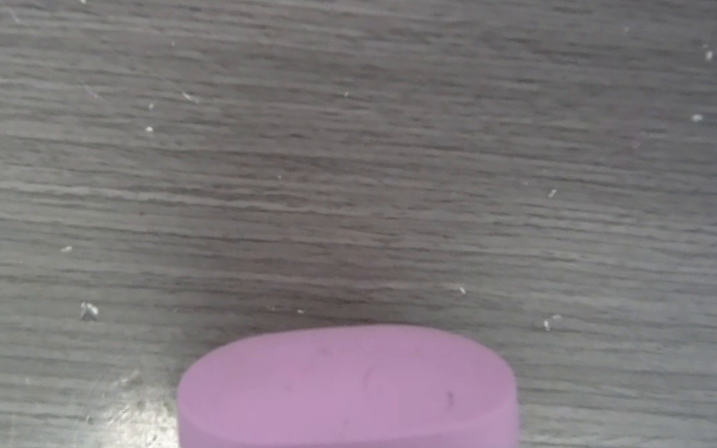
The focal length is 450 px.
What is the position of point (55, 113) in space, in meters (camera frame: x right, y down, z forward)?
(-0.071, -0.024, 0.096)

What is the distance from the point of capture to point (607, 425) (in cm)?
13.3

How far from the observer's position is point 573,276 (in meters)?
0.125

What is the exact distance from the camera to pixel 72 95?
0.316 feet

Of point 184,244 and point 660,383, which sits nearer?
point 184,244

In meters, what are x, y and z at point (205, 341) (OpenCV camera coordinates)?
(-0.039, 0.027, 0.110)

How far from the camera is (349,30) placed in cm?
10.6

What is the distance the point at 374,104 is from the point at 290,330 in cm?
5.6

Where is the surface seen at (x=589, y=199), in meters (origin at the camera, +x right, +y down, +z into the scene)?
(0.056, -0.006, 0.123)

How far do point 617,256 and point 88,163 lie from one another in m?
0.133

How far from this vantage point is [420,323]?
11.9cm

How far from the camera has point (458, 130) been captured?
0.115m

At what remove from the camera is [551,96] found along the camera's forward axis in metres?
0.118

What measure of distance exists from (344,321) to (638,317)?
76 millimetres

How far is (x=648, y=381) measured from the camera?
133 mm

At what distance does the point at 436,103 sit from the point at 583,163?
0.039m

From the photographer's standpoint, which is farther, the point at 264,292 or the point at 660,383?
the point at 660,383

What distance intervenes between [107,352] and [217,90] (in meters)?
0.066

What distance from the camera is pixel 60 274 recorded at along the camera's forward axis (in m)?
0.101

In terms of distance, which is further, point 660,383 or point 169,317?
point 660,383

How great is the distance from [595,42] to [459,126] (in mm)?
37
